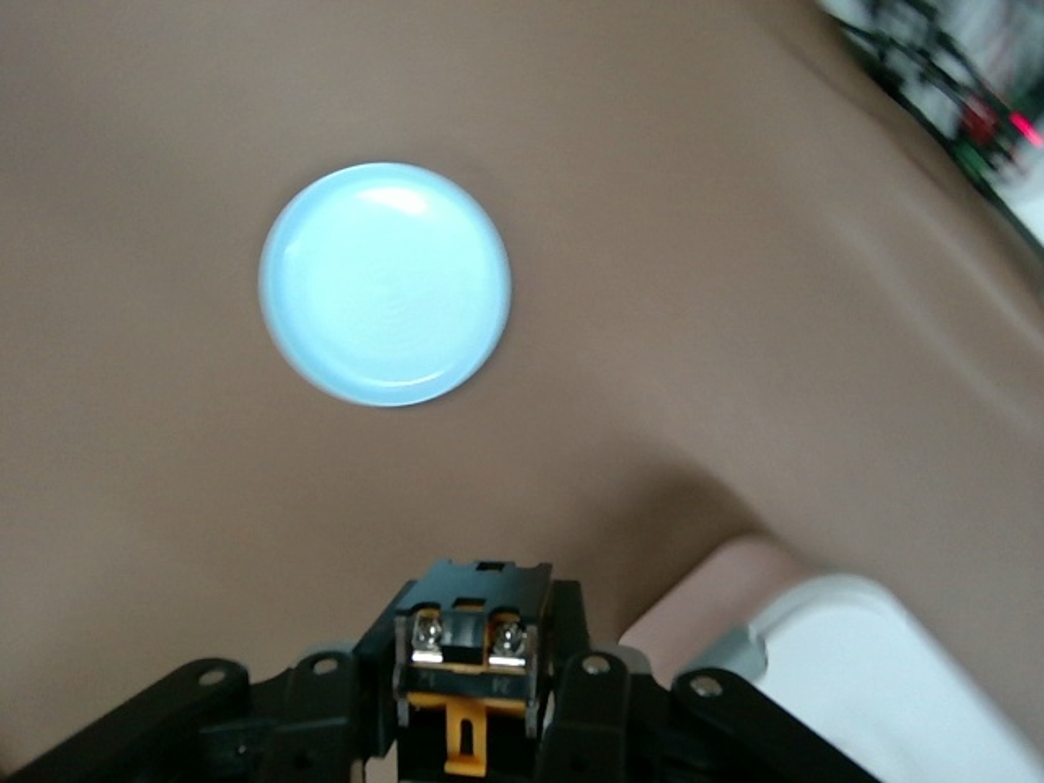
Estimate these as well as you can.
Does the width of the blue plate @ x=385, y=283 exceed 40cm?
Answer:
no
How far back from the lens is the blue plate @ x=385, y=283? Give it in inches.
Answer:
around 19.7in
